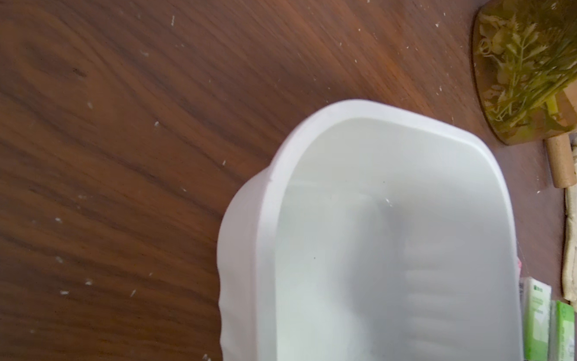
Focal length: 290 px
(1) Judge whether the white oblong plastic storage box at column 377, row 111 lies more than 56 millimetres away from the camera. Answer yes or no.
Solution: Yes.
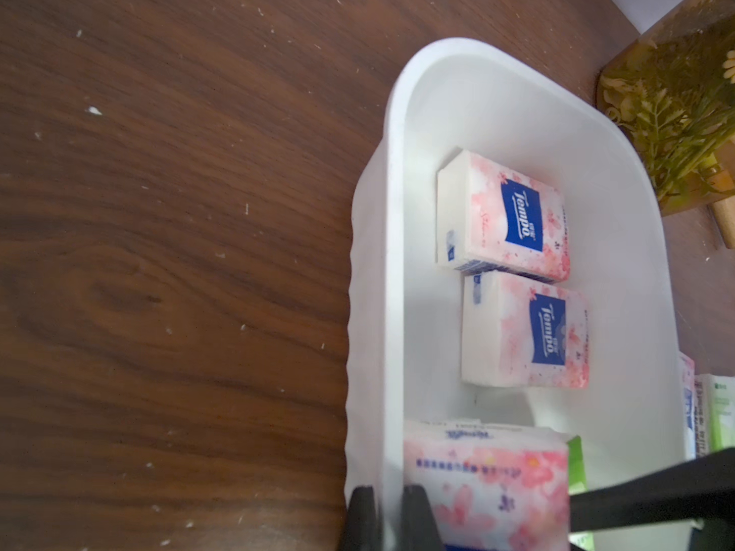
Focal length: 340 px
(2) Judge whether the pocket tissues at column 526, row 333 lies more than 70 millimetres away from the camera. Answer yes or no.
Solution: Yes.
